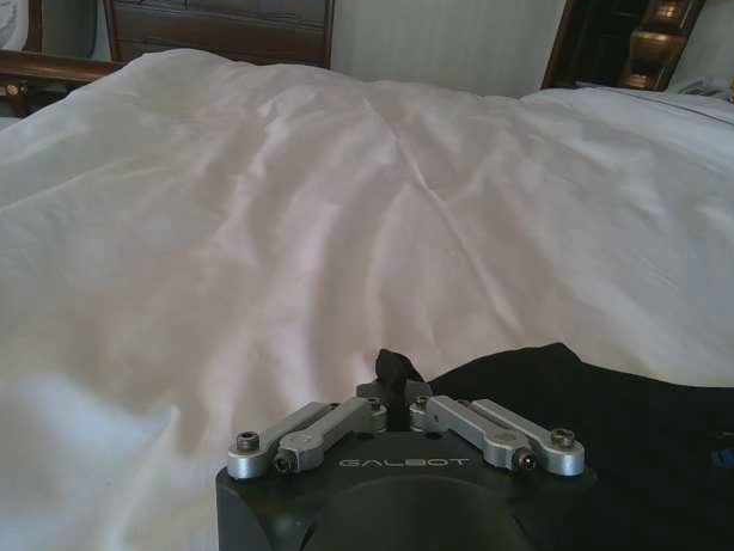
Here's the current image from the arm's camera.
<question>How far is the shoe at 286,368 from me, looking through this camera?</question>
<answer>no shoe visible</answer>
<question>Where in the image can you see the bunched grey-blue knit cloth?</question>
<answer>can't see any bunched grey-blue knit cloth</answer>
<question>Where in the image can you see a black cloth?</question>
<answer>601,391</answer>
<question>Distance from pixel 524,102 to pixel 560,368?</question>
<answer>1.261 metres</answer>
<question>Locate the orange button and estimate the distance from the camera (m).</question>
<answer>orange button not found</answer>
